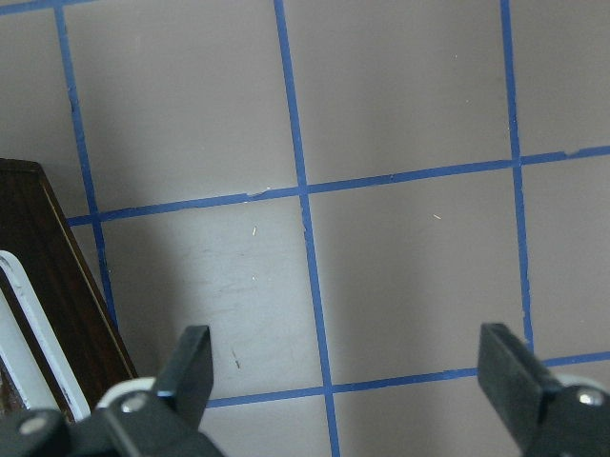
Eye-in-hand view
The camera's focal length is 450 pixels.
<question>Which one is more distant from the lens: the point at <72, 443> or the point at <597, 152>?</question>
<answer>the point at <597, 152></answer>
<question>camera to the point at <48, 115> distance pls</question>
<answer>492 mm</answer>
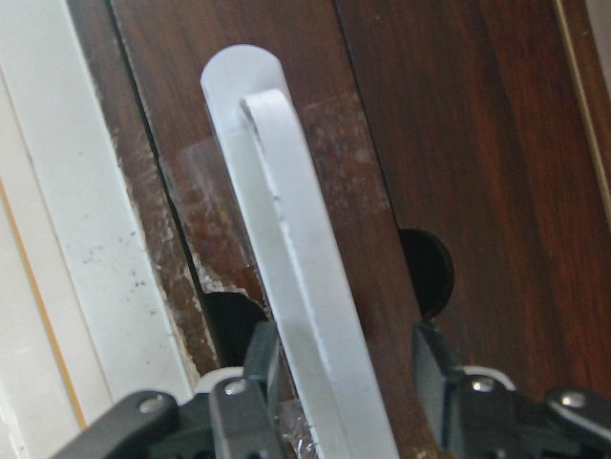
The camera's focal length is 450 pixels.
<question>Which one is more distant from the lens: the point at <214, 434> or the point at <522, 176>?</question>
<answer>the point at <522, 176></answer>
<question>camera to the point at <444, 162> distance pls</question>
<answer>184 mm</answer>
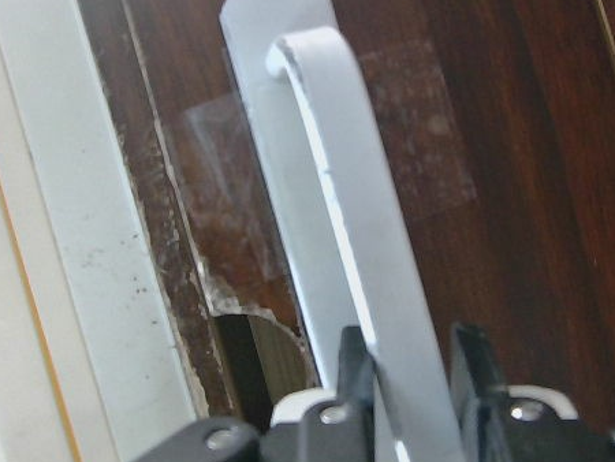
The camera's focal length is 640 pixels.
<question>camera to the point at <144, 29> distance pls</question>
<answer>219 mm</answer>
